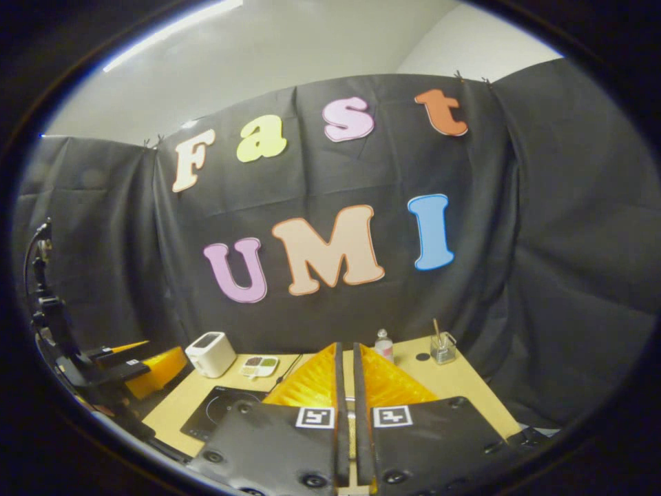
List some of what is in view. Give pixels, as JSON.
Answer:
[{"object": "cooktop", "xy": [215, 412]}]

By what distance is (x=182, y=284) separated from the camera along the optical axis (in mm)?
912

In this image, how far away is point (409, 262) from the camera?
30.65 inches

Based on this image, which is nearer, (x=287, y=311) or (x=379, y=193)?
(x=379, y=193)

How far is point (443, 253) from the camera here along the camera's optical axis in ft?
2.490

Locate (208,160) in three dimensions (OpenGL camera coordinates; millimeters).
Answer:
(-550, 442, -809)

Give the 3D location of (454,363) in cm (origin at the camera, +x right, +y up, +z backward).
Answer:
(43.2, -46.3, -59.2)

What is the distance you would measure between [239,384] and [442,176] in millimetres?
1214

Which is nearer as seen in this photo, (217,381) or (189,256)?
(217,381)

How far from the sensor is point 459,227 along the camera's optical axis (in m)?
0.741

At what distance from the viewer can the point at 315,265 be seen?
2.646ft

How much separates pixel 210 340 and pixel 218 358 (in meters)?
0.102

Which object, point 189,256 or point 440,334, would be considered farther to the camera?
point 189,256

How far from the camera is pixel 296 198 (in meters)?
0.783

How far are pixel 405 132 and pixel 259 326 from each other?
1.084 metres

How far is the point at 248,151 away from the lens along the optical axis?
0.779 metres

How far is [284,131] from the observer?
29.62 inches

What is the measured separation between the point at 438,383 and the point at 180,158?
1.515 metres
